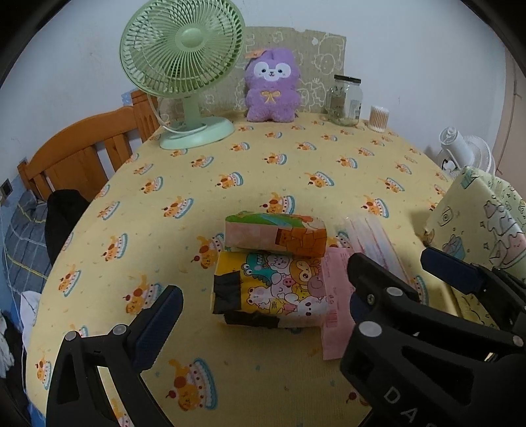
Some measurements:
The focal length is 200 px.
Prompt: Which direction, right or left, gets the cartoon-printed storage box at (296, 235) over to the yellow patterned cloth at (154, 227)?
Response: left

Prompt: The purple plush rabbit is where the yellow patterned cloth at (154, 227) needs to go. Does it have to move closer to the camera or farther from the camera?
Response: farther

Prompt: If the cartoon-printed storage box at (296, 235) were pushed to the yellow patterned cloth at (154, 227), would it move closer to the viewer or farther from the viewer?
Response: farther

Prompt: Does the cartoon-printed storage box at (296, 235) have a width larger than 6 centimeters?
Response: no

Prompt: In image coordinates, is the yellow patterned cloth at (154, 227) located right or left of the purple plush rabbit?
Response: left

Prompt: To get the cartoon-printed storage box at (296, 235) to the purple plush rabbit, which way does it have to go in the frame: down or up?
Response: up

